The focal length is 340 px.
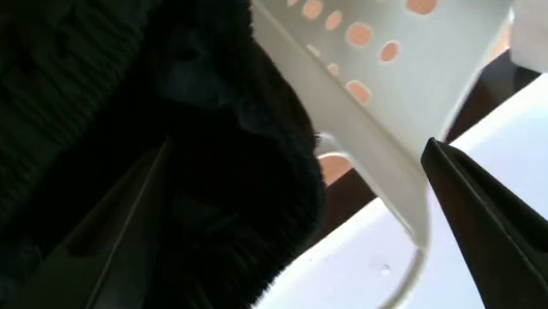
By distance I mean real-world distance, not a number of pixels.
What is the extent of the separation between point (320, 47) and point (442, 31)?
0.097 meters

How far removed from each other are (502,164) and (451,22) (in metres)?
0.440

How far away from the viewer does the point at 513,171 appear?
54.0 centimetres

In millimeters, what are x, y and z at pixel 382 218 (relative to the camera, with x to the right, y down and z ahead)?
(200, 117, 612)

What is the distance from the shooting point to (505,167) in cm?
55.1

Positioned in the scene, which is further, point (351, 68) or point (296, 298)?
point (296, 298)

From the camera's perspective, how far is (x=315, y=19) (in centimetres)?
30.1

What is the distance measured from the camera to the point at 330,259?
0.612m

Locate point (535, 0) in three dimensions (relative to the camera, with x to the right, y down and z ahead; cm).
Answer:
(41.5, -24.4, 53.5)

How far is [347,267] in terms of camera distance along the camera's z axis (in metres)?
0.588

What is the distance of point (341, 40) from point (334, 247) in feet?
1.449

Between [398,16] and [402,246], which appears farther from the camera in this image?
[402,246]

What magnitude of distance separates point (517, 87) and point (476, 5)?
537 mm

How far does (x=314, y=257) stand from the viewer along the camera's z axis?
632 mm

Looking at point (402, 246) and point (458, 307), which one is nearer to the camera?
point (458, 307)

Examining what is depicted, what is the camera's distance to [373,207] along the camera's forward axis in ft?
2.067

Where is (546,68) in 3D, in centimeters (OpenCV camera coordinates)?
(48.1, -15.1, 59.0)

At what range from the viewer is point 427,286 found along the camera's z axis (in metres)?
0.502

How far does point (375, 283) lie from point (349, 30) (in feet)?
1.398

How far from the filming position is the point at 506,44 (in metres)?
0.640

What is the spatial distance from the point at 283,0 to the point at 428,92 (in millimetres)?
175

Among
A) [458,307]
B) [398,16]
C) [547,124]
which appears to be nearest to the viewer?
[398,16]

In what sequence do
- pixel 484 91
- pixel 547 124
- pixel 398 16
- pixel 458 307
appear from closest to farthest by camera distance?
pixel 398 16 < pixel 458 307 < pixel 547 124 < pixel 484 91
